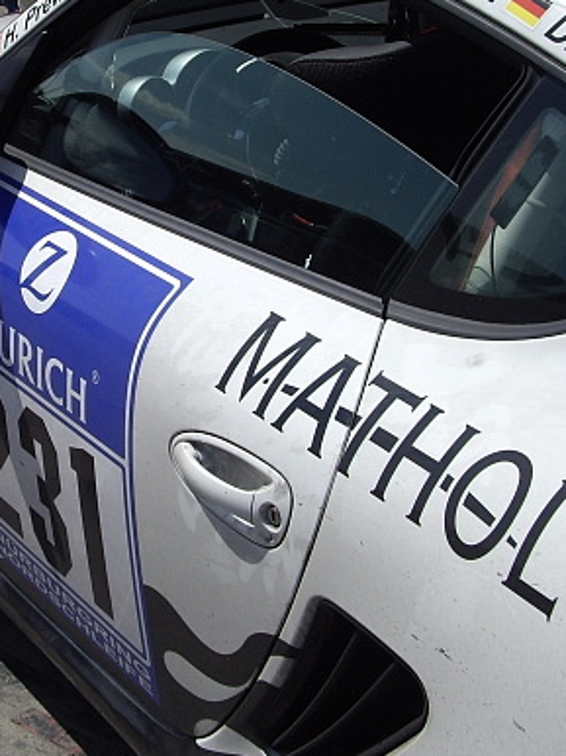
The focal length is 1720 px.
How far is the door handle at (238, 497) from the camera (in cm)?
170.6
